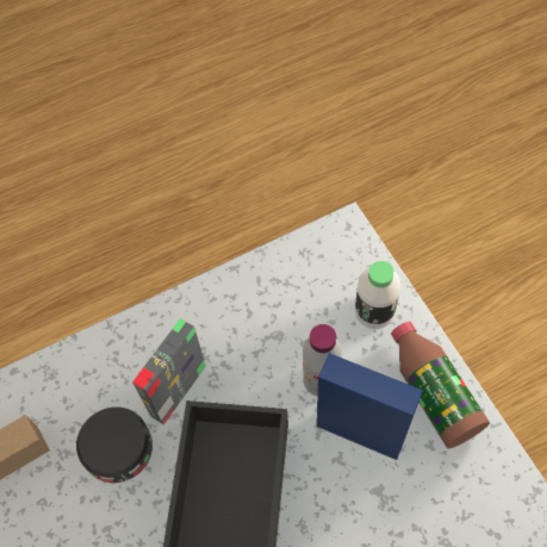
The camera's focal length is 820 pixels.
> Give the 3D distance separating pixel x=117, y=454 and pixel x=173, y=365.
Approx. 0.128 meters.
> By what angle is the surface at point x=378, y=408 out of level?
Approx. 89°.
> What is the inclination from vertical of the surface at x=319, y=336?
Approx. 90°.
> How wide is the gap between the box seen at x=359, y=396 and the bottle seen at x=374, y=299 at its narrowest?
Approx. 0.118 meters.
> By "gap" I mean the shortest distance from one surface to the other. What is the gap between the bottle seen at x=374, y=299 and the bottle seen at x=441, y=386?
Approx. 0.021 meters.
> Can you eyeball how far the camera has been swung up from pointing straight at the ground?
Approx. 28°.
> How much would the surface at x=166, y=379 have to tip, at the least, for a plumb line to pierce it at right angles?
Approx. 90°.
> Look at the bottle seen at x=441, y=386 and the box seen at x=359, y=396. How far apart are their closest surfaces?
Approx. 0.030 meters.
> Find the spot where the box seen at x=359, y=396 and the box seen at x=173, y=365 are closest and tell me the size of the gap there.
Approx. 0.159 meters.
